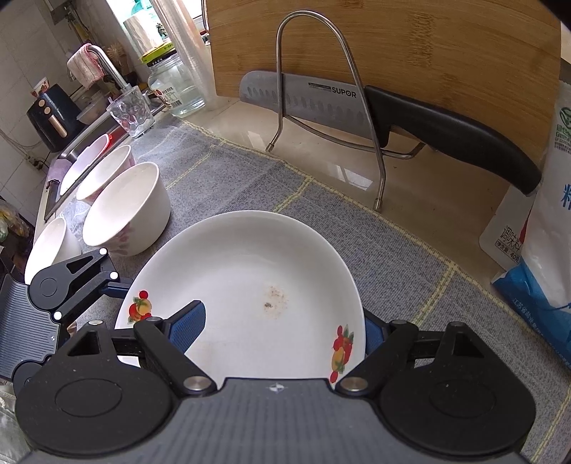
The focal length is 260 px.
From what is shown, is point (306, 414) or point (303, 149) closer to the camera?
point (306, 414)

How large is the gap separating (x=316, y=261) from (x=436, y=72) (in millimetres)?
147

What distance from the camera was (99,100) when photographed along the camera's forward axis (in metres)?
0.856

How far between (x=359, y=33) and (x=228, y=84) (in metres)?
0.188

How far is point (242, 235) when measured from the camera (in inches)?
7.02

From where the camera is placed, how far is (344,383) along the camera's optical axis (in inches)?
2.22

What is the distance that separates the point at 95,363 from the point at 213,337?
11.2 centimetres

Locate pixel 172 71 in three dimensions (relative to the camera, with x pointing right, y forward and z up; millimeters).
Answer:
(-184, 371, 309)

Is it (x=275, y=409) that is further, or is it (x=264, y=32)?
(x=264, y=32)

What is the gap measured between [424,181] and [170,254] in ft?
0.712

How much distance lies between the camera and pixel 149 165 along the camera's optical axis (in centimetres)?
25.9

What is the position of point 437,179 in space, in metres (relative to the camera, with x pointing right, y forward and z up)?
(0.143, 0.200, 0.059)

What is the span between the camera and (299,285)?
6.20 inches

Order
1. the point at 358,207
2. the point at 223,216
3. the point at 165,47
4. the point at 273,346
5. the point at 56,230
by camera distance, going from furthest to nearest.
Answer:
1. the point at 165,47
2. the point at 56,230
3. the point at 358,207
4. the point at 223,216
5. the point at 273,346

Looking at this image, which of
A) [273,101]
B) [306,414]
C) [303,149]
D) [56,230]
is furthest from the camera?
[56,230]

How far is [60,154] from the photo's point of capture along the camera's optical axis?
827mm

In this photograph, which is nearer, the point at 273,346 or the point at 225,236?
the point at 273,346

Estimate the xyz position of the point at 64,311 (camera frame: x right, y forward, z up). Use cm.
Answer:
(-16.6, 15.4, -5.2)

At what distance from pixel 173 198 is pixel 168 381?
0.271m

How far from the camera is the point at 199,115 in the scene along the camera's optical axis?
1.384 feet

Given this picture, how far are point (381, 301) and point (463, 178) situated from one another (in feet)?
0.470

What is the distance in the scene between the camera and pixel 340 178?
23.1 cm

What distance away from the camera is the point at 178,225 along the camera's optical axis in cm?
26.3
